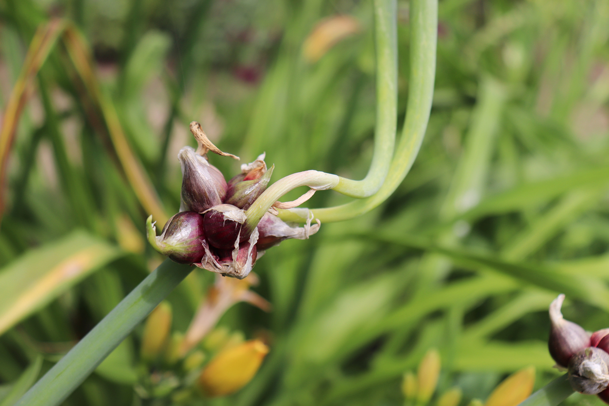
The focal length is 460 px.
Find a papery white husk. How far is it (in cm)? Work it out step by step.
Position in the image: (286, 228)
Endpoints: (258, 226), (318, 230)
Size in pixels = sqrt((318 - 258)^2 + (230 - 226)^2) = 60 px
Actual size ≈ 1.7 cm
Depth = focal length * actual size / size in pixels = 460 * 1.7 / 60 = 13.0 cm
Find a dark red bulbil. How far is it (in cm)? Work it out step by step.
Position in the image: (222, 230)
Endpoints: (204, 218), (242, 242)
Size in pixels = sqrt((242 - 204)^2 + (242 - 218)^2) = 45 px
Actual size ≈ 1.2 cm
Depth = focal length * actual size / size in pixels = 460 * 1.2 / 45 = 12.3 cm
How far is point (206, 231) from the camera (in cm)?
12.2
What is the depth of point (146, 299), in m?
0.124
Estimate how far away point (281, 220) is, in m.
0.129
